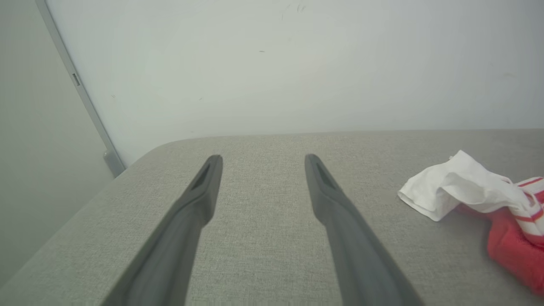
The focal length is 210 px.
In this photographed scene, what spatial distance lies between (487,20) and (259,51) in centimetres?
57.0

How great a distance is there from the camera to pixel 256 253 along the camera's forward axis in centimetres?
21.7

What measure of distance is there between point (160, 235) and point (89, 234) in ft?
1.017

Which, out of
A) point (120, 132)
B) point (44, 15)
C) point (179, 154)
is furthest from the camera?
point (120, 132)

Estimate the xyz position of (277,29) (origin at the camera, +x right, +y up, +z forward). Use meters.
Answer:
(0.020, 0.304, 0.532)

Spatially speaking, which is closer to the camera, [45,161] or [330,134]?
[330,134]

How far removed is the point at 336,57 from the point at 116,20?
618 millimetres

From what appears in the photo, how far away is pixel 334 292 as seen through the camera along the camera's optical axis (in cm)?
17.9

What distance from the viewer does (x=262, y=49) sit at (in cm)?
56.0

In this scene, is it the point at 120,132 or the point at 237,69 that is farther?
the point at 120,132

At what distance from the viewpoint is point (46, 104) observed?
562 millimetres

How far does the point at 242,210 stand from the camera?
0.884 feet

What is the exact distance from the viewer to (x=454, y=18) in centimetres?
47.1

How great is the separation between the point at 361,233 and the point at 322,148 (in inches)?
13.13

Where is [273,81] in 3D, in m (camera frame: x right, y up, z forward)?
(0.011, 0.189, 0.598)

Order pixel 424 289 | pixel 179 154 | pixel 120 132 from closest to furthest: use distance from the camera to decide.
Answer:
1. pixel 424 289
2. pixel 179 154
3. pixel 120 132

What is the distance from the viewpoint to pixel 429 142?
37.0 cm

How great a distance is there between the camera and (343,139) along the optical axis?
0.415 meters

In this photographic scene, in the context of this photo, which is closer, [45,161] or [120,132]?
[45,161]

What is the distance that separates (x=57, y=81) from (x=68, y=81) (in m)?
0.034

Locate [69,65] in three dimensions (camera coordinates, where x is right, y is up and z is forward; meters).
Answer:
(-0.625, 0.257, 0.617)

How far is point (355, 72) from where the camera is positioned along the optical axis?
0.560 metres

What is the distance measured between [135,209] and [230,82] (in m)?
0.431
